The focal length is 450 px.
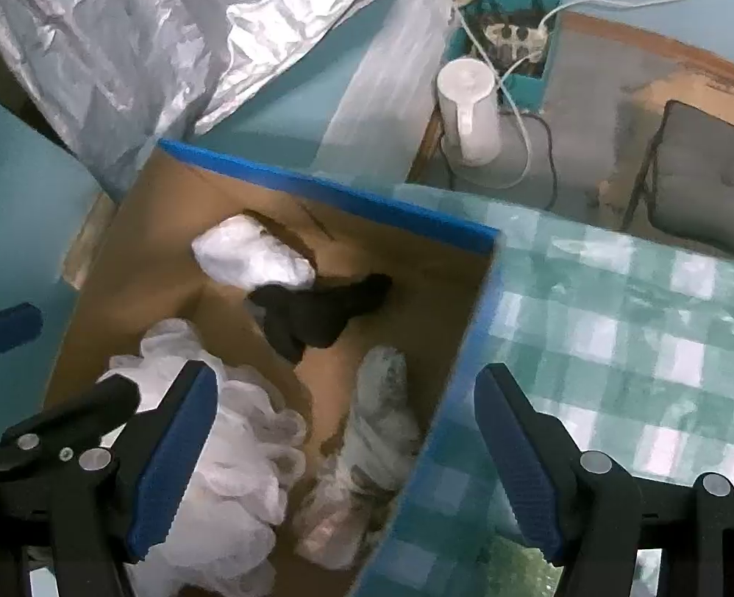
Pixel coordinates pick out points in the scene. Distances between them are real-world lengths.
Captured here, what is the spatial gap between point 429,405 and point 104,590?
0.813ft

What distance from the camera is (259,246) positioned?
0.985 feet

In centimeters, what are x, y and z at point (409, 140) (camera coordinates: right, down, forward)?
(10.1, -36.4, 100.5)

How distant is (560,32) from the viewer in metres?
1.063

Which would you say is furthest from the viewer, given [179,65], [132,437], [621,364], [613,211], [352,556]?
[613,211]

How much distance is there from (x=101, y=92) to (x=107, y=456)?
1.144 feet

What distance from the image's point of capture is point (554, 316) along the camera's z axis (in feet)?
0.902

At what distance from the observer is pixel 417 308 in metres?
0.300

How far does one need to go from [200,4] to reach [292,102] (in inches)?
10.46

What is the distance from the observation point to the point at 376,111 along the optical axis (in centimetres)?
82.2

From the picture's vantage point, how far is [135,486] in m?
0.069

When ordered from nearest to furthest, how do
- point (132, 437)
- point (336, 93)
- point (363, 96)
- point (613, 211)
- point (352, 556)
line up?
point (132, 437), point (352, 556), point (336, 93), point (363, 96), point (613, 211)

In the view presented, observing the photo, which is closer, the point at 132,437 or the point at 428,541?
the point at 132,437

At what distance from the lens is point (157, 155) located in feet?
0.869

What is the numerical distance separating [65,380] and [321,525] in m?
0.191

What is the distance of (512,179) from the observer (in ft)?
3.365

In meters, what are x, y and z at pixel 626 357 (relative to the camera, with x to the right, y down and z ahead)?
(0.166, 0.041, 0.255)

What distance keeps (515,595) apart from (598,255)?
224mm

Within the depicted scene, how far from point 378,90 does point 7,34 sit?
2.282 ft

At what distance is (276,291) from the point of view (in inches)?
11.56

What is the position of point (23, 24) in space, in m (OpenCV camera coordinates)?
(-0.254, -0.196, 0.216)

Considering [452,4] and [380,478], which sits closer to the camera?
[380,478]
